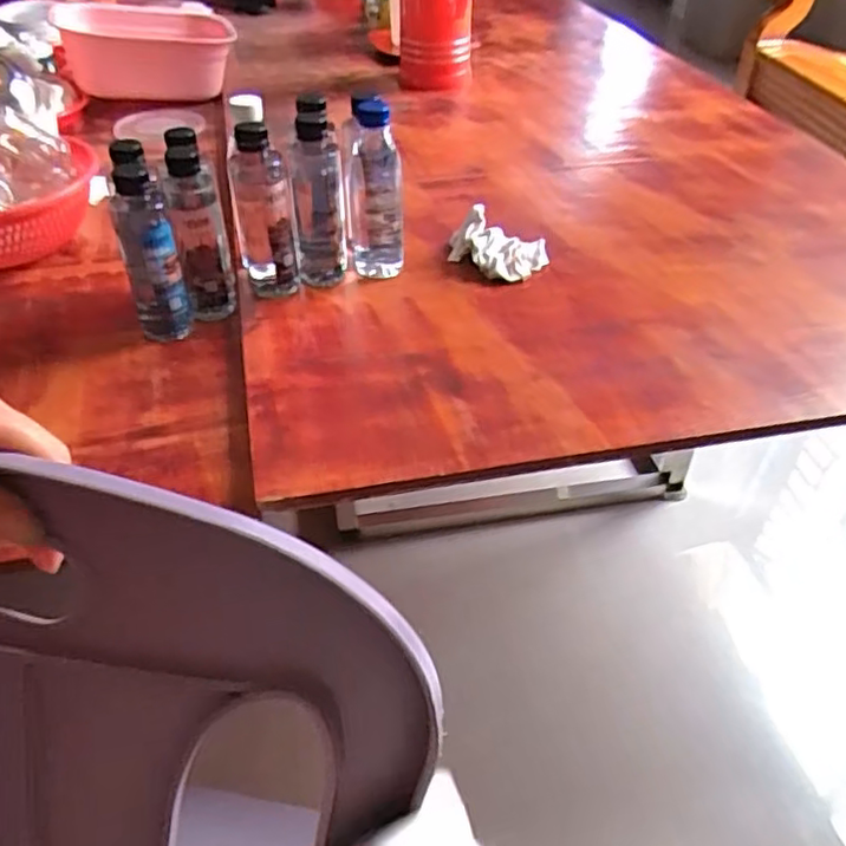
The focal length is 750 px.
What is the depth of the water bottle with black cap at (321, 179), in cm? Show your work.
Endpoints: (309, 96), (326, 287)
Physical size ~ 20.7 cm
Apparent size = sqrt((326 - 309)**2 + (287 - 96)**2) = 192 px
Depth = focal length * physical size / apparent size = 750 * 20.7 / 192 = 80.9 cm
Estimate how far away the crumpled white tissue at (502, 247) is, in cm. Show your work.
Endpoints: (465, 218), (547, 265)
Physical size ~ 11.0 cm
Apparent size = sqrt((547 - 465)**2 + (265 - 218)**2) = 95 px
Depth = focal length * physical size / apparent size = 750 * 11.0 / 95 = 86.8 cm
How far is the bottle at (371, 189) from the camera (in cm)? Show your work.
Endpoints: (371, 98), (378, 280)
Physical size ~ 20.1 cm
Apparent size = sqrt((378 - 371)**2 + (280 - 98)**2) = 182 px
Depth = focal length * physical size / apparent size = 750 * 20.1 / 182 = 82.8 cm
